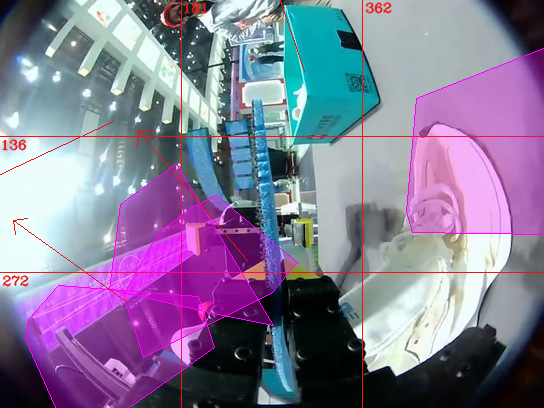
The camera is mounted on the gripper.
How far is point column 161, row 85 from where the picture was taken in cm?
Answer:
From the viewpoint of this photo, point column 161, row 85 is 461 centimetres away.
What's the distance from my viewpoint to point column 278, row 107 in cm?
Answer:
Point column 278, row 107 is at a depth of 689 centimetres.
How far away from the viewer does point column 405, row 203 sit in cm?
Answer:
Looking through the camera, point column 405, row 203 is about 23 centimetres away.
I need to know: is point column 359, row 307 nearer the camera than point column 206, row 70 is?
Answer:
Yes
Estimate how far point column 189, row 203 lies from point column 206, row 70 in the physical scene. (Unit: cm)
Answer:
The vector from point column 206, row 70 to point column 189, row 203 has a length of 636 centimetres.
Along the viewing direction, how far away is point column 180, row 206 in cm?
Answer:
Measured from the camera, point column 180, row 206 is 631 centimetres away.
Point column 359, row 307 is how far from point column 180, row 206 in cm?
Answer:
Point column 359, row 307 lies at a distance from point column 180, row 206 of about 727 centimetres.
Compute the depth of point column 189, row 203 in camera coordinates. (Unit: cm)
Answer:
The distance between the camera and point column 189, row 203 comes out to 682 centimetres.
